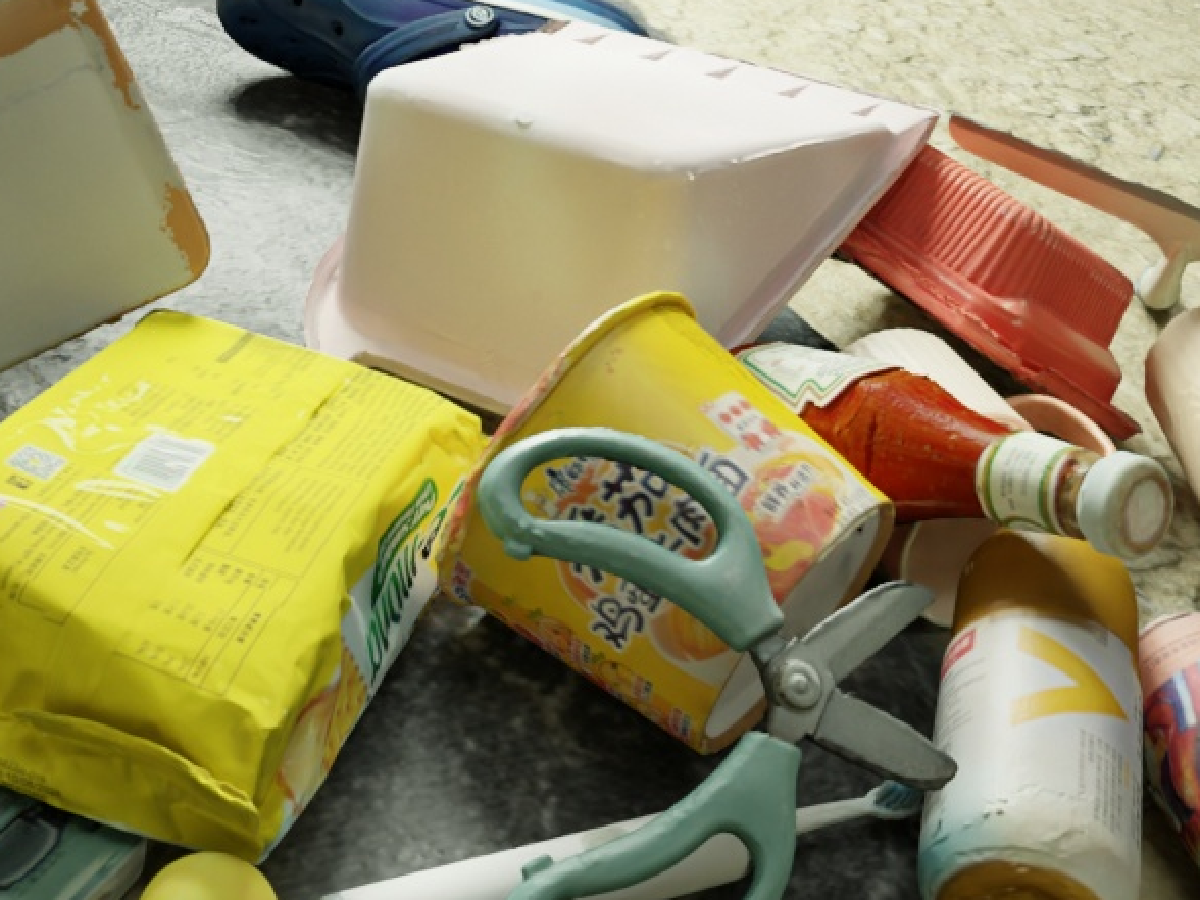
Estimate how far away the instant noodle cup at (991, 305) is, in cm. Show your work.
Edge pixels: (854, 229), (1138, 430)
Real span ≈ 16.9 cm
Apparent span = √((1138 - 854)² + (430 - 229)²) = 348 px
Focal length ≈ 1870 px
Depth = focal length · real span / apparent span = 1870 · 16.9 / 348 = 90.8 cm
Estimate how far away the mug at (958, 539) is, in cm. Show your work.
Edge pixels: (887, 329), (948, 625)
Real span ≈ 12.6 cm
Apparent span = √((948 - 887)² + (625 - 329)²) = 302 px
Depth = focal length · real span / apparent span = 1870 · 12.6 / 302 = 78.0 cm
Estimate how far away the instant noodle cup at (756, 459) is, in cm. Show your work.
Edge pixels: (542, 374), (841, 608)
Real span ≈ 13.4 cm
Apparent span = √((841 - 542)² + (608 - 374)²) = 380 px
Depth = focal length · real span / apparent span = 1870 · 13.4 / 380 = 65.9 cm
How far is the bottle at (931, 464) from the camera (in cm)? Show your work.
Edge pixels: (737, 357), (1172, 520)
Real span ≈ 17.1 cm
Apparent span = √((1172 - 737)² + (520 - 357)²) = 465 px
Depth = focal length · real span / apparent span = 1870 · 17.1 / 465 = 68.8 cm
